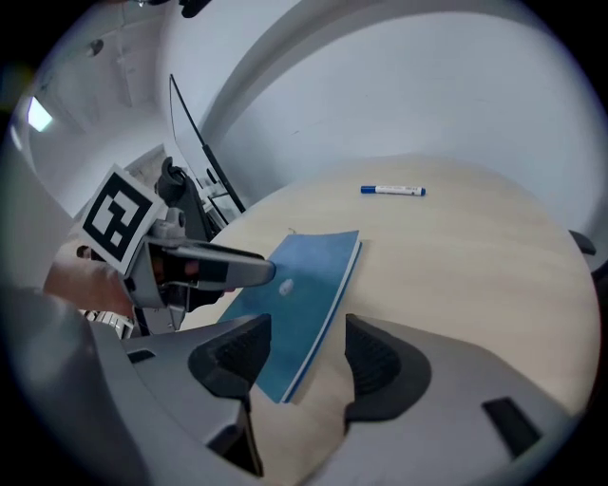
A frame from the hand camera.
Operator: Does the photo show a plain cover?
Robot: yes
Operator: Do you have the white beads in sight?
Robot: no
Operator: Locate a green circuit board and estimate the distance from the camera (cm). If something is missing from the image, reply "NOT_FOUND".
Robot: NOT_FOUND
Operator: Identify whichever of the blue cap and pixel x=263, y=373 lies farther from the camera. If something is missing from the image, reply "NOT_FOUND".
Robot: The blue cap, it's more distant.
